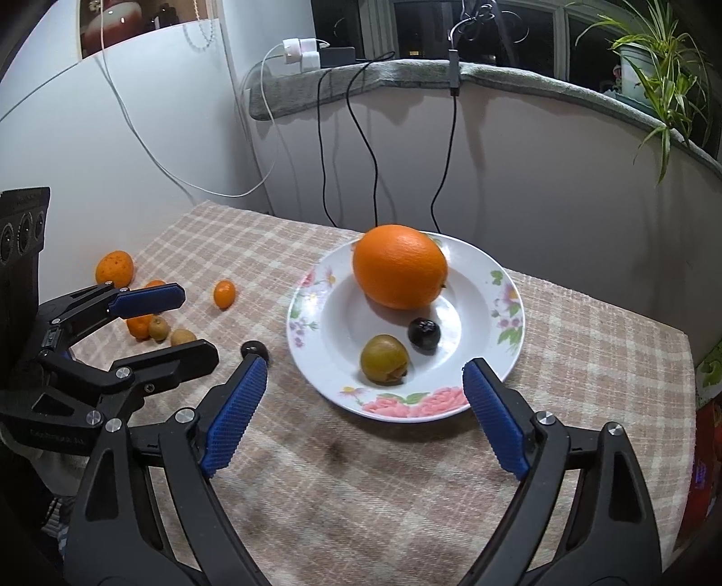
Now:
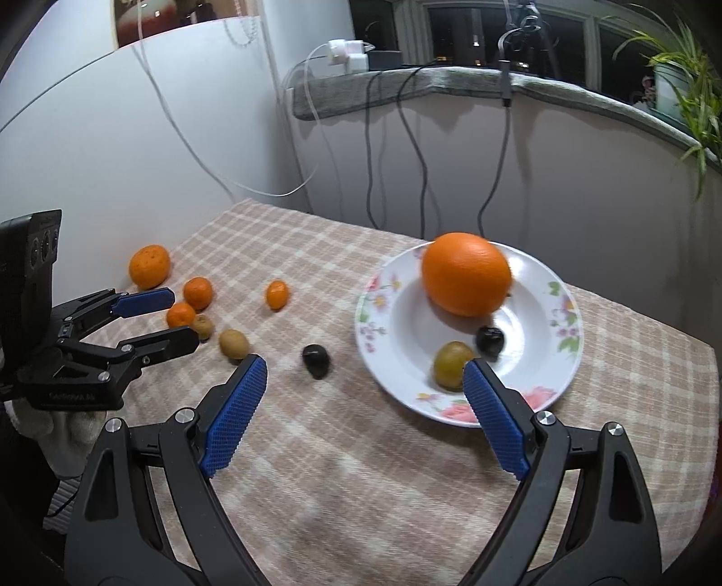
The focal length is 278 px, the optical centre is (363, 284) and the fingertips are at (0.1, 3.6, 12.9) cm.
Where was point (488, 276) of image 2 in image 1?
[416, 267]
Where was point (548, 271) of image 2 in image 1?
[491, 260]
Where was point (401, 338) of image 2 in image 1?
[333, 332]
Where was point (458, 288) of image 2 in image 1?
[387, 281]
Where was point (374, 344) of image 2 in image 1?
[304, 339]
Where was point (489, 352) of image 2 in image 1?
[423, 345]
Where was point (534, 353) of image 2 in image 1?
[472, 345]
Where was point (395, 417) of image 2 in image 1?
[328, 411]
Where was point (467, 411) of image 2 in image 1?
[392, 405]
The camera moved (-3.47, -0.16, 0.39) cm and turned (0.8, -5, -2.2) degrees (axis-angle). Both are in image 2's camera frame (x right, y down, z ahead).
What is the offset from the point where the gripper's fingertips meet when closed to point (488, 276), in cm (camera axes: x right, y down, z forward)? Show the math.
Match in image 1: (416, 267)
Lens distortion: too large to triangulate
Depth by eye ≈ 18.2 cm
Right of the camera ≈ 8.8 cm
Down from the camera ≈ -0.6 cm
From the fingertips = (right, down, depth) − fingertips = (8.8, -0.6, 18.2) − (0.1, 3.6, 12.9) = (8.7, -4.2, 5.3) cm
Between the fingers? no
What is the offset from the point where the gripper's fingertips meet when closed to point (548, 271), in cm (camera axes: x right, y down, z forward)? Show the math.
Match in image 1: (491, 260)
Lens distortion: too large to triangulate
Depth by eye ≈ 20.6 cm
Right of the camera ≈ 16.3 cm
Down from the camera ≈ -1.2 cm
From the fingertips = (right, down, depth) − fingertips = (16.3, -1.2, 20.6) − (0.1, 3.6, 12.9) = (16.2, -4.8, 7.7) cm
Between the fingers? no
